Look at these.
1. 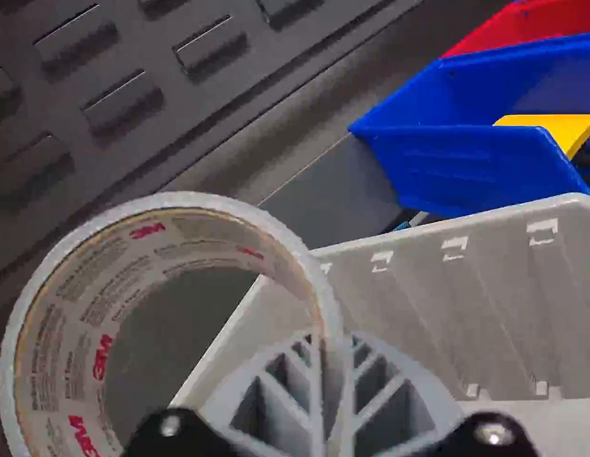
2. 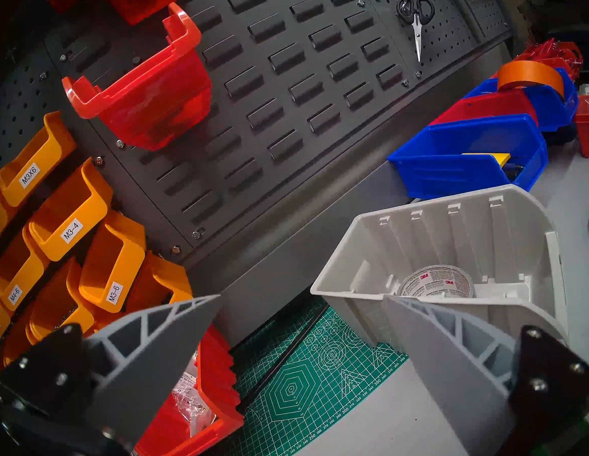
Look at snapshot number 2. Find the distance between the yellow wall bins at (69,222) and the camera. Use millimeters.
220
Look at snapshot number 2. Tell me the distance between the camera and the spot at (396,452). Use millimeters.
194
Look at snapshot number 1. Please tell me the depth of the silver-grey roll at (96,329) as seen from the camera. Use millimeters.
145
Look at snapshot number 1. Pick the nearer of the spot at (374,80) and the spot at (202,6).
spot at (202,6)
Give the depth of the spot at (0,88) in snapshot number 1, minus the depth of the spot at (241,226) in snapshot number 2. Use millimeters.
-84
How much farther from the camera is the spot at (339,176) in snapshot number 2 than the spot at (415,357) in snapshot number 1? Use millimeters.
107
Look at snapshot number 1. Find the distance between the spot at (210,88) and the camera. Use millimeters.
326
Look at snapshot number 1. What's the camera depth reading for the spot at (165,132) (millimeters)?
319
